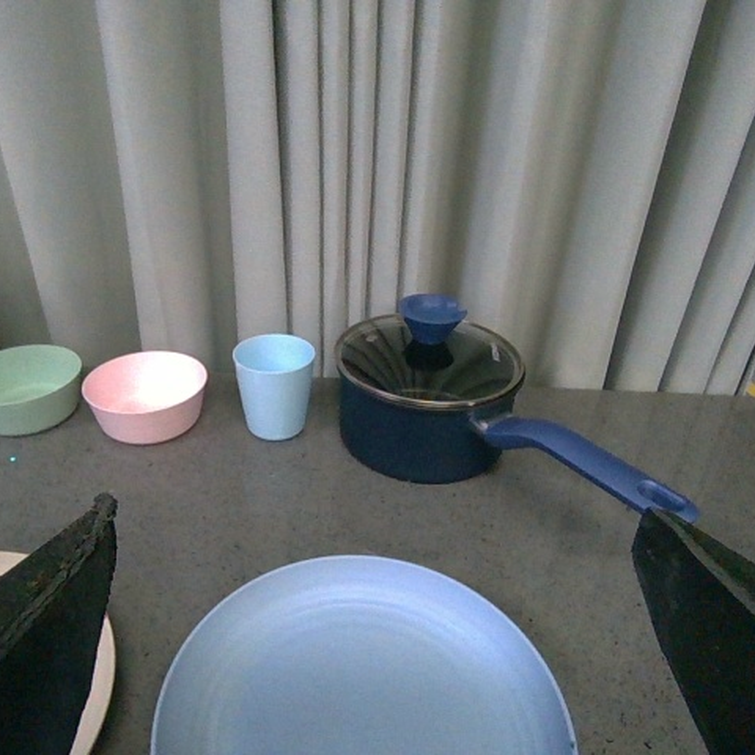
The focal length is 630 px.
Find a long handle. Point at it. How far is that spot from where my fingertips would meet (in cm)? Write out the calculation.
Where the fingertips would meet: at (367, 525), depth ≈ 10.0 cm
Long handle: at (504, 431), depth ≈ 47.4 cm
Ahead = object depth - fingertip depth = 47.4 - 10.0 = 37.4 cm
Right of the fingertips ≈ 13.3 cm
Down from the fingertips ≈ 1.3 cm
Total distance = sqrt(ahead^2 + right^2 + down^2) = sqrt(37.4^2 + 13.3^2 + 1.3^2) = 39.7 cm
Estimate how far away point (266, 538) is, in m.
0.484
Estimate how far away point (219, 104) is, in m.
0.571
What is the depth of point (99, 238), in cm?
66.1
